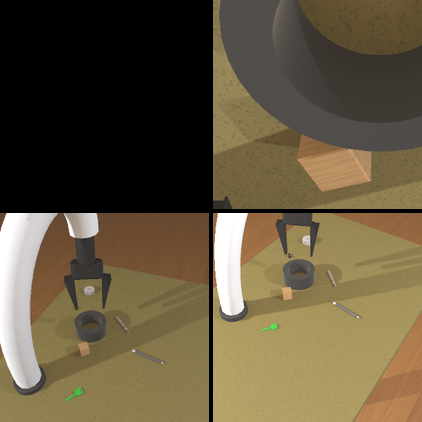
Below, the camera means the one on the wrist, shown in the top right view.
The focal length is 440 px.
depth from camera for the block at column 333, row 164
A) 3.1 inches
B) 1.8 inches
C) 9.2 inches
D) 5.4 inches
C
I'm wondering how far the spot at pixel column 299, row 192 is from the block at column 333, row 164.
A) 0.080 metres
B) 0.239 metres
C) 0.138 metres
A
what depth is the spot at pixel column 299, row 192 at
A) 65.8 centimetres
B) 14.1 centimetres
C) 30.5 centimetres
C
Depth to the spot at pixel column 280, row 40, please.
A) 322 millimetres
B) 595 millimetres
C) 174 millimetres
C
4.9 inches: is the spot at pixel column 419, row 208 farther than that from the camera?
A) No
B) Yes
B
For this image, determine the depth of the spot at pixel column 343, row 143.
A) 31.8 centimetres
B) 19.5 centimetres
B
